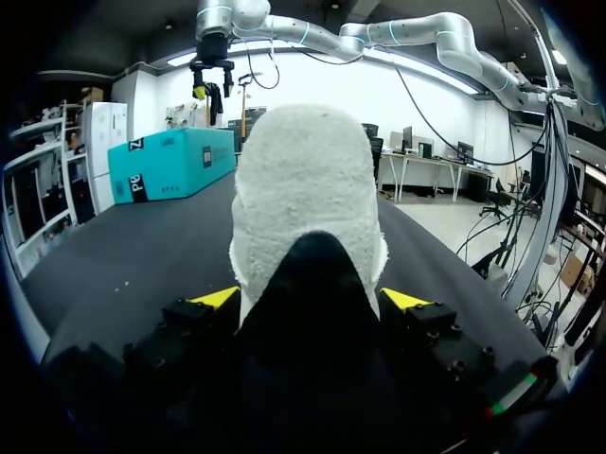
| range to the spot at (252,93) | 2.6 m |
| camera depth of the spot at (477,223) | 2.2 m |
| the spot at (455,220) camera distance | 2.3 m |
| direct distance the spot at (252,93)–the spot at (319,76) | 1.1 m |
